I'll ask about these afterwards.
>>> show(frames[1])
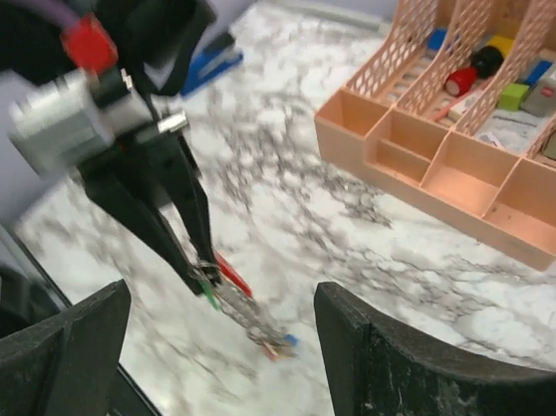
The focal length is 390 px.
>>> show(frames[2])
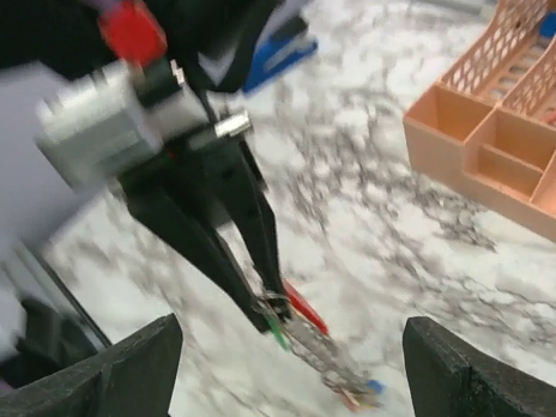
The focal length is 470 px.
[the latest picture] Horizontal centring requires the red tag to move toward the right.
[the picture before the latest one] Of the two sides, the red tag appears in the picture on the left.
